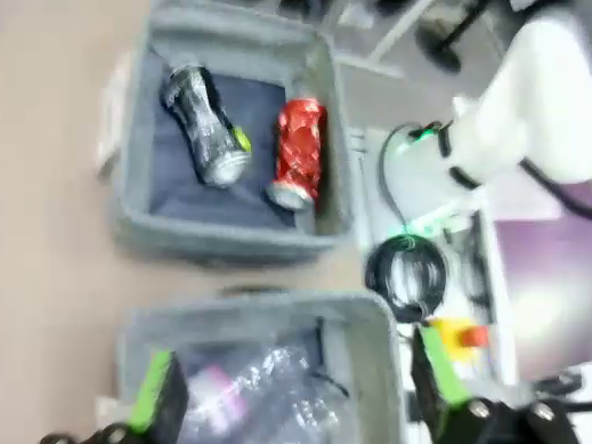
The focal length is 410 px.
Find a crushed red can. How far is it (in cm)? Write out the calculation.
Position in the image: (294, 188)
Edges: (277, 150), (318, 156)
Size in pixels = √((318 - 277)² + (156 - 150)²) = 41 px
True size ≈ 4.4 cm
Depth = focal length · true size / size in pixels = 410 · 4.4 / 41 = 44.0 cm
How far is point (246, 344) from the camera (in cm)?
37.4
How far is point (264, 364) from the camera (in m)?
0.363
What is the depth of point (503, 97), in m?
0.479
